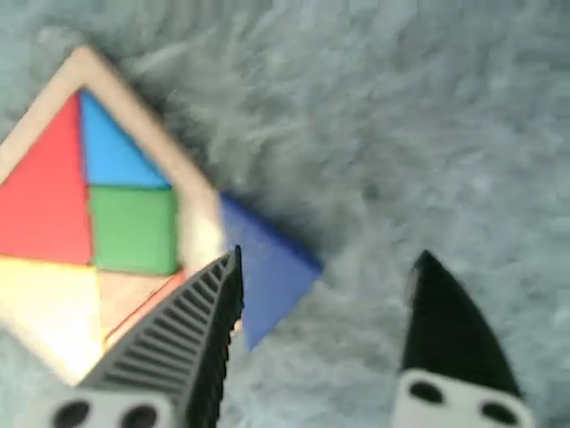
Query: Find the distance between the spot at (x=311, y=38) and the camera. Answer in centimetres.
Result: roughly 14.0 cm
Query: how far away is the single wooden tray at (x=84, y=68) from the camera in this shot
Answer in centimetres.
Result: roughly 14.7 cm
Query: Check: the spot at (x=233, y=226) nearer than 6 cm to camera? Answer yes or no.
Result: no
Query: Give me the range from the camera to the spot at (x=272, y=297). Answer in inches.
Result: roughly 6.4 in
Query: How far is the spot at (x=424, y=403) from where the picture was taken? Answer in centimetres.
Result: roughly 7.1 cm
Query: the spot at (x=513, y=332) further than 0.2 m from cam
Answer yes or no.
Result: no
